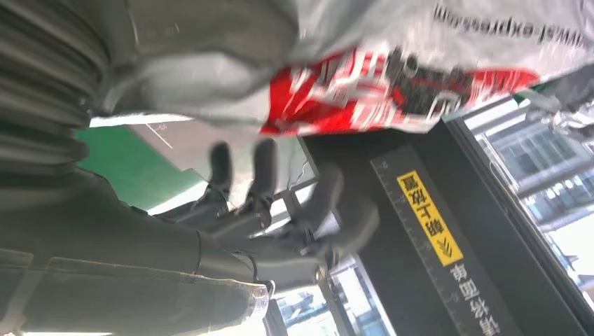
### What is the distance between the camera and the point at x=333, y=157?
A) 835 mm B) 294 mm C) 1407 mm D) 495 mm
B

